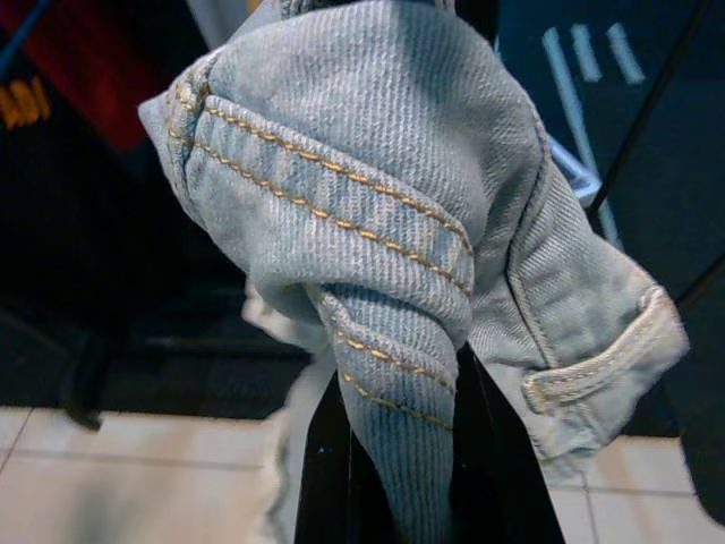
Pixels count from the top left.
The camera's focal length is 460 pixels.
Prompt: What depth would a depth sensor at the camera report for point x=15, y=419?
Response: 859 mm

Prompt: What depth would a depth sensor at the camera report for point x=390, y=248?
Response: 63 mm

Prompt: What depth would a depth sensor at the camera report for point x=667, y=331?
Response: 123 mm

